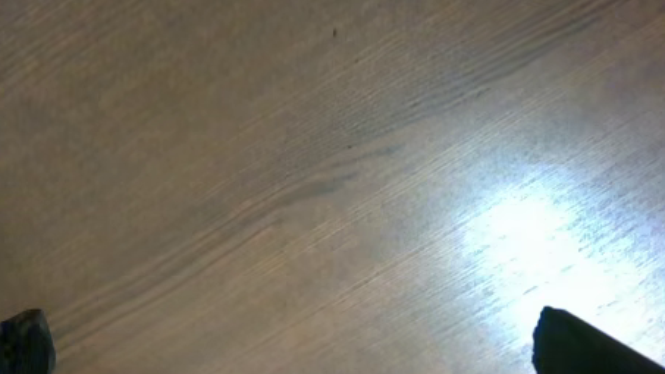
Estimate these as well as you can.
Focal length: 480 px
Query: If you stretched a string from the point at column 256, row 260 straight to the point at column 510, row 277, how long would it be? Tell me briefly.
Result: approx 192 millimeters
Query: If you stretched a string from the point at column 262, row 113 straight to the point at column 129, row 79, how long would it be? Tell me briefly.
Result: approx 91 millimeters
Query: If you stretched a string from the point at column 631, row 308 straight to the point at column 209, row 297, how long would it be? Tell me briefly.
Result: approx 327 millimeters
Query: Find the distance between the point at column 209, row 297 and the camera. Tell me briefly.
Result: About 343 millimeters.
